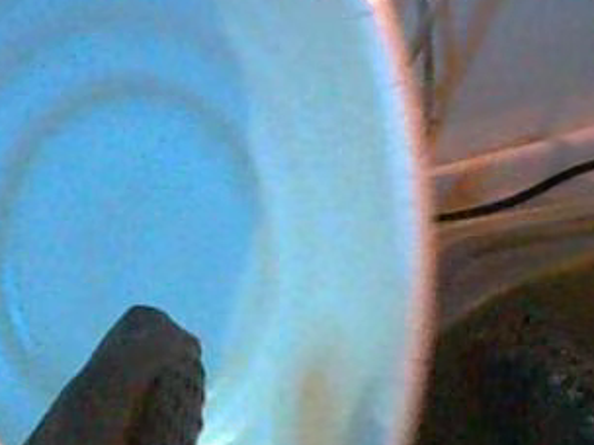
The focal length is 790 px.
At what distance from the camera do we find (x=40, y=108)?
0.164m

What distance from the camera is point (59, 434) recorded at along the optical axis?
0.072m

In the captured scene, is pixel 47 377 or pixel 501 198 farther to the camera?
pixel 501 198

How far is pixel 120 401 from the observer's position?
3.01 inches

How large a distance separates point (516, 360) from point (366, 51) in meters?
0.038

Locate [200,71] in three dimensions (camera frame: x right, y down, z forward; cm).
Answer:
(-1.7, -2.6, 13.9)

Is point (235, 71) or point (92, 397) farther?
point (235, 71)

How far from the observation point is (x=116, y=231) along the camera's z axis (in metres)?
0.159

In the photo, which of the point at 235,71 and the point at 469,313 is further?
the point at 469,313

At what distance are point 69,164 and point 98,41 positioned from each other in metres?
0.027

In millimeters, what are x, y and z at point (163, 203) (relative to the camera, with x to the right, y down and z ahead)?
(-26, -3, 152)

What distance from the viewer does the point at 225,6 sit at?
0.413 ft

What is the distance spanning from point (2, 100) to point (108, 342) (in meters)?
0.095

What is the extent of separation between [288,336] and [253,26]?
0.049 meters

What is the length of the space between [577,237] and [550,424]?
1.182 ft

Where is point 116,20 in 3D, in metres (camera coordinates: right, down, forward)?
(-0.033, -0.037, 0.147)

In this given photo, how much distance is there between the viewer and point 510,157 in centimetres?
50.8

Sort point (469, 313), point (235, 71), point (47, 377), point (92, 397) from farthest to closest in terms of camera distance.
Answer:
point (469, 313) > point (47, 377) > point (235, 71) > point (92, 397)

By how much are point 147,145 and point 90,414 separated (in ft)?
0.280

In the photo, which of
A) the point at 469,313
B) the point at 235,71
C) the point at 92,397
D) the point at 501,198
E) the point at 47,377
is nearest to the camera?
the point at 92,397

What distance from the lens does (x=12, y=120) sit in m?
0.168

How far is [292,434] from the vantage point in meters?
0.121

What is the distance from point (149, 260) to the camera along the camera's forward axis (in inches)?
6.08
